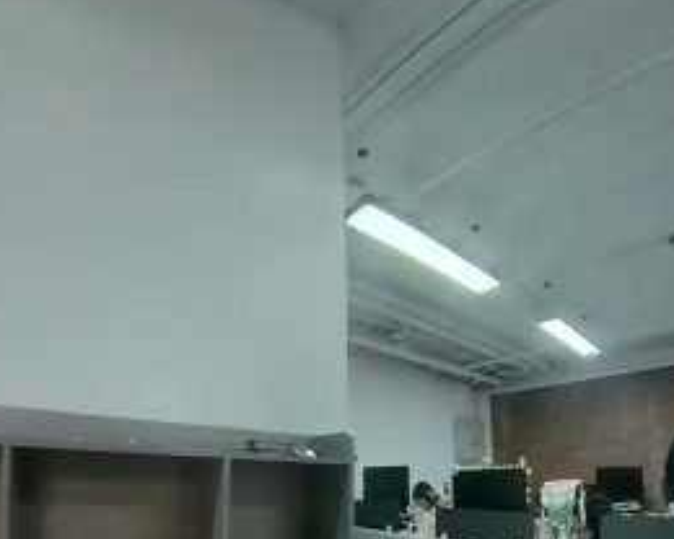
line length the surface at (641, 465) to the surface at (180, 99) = 5.63 m.
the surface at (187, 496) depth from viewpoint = 0.56 m.
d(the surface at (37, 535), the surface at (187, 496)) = 0.26 m.
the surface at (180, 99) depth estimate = 0.93 m.
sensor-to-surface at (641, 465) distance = 3.78 m.
